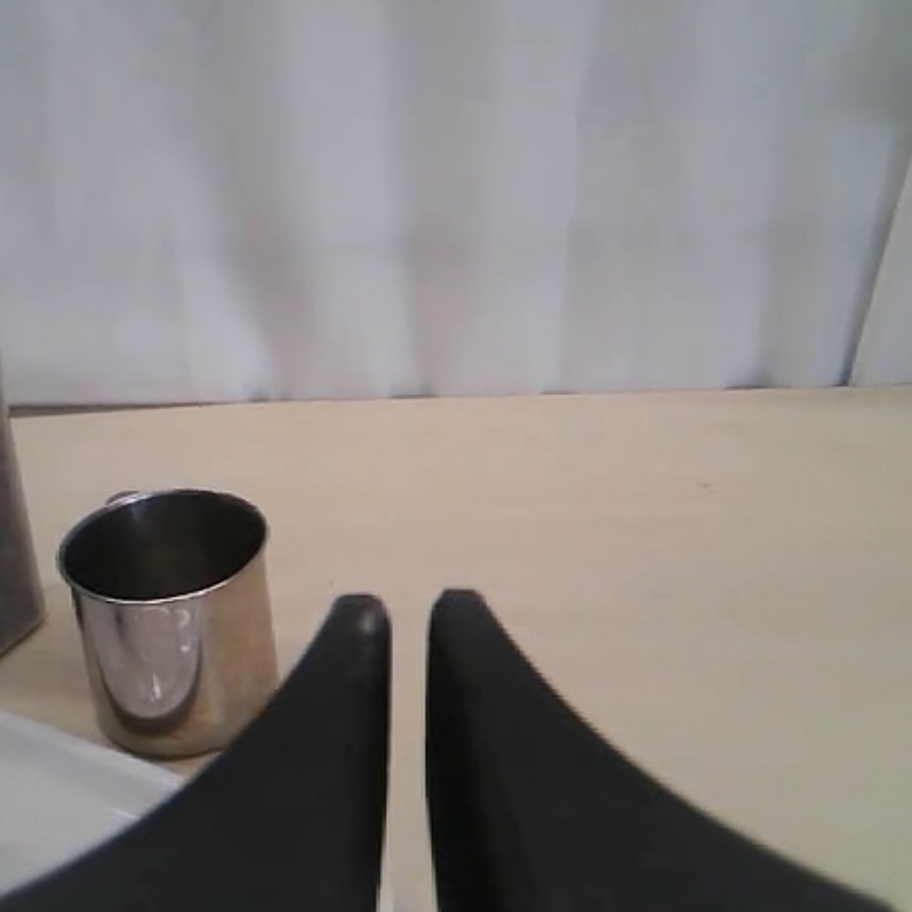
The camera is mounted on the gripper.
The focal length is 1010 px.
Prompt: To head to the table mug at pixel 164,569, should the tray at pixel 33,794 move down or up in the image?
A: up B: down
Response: A

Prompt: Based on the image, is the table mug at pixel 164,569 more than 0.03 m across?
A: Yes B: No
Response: A

